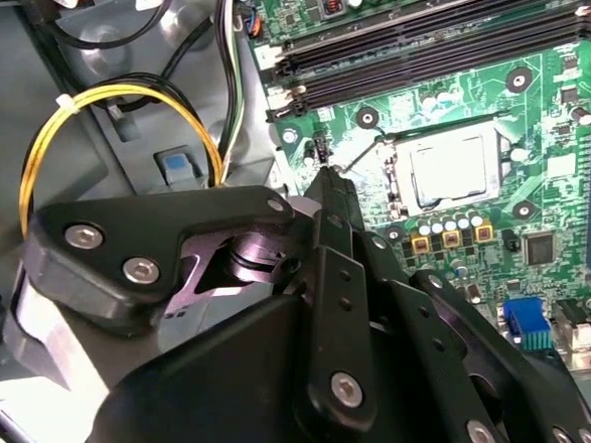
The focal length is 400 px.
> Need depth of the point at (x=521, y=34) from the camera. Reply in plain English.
The point at (x=521, y=34) is at a depth of 18 cm.
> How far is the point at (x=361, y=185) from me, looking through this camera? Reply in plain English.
The distance from the camera to the point at (x=361, y=185) is 23 cm.
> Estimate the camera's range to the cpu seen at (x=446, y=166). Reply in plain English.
The distance from the camera to the cpu seen at (x=446, y=166) is 21 cm.
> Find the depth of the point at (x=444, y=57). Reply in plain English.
The photo places the point at (x=444, y=57) at a depth of 19 cm.
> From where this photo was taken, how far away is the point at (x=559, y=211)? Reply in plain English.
Looking through the camera, the point at (x=559, y=211) is about 22 cm away.
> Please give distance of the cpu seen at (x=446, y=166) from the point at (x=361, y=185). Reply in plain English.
Measured in 3D, the distance from the cpu seen at (x=446, y=166) to the point at (x=361, y=185) is 5 cm.
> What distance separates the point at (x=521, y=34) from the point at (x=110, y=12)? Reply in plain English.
Straight-line distance, the point at (x=521, y=34) to the point at (x=110, y=12): 21 cm.
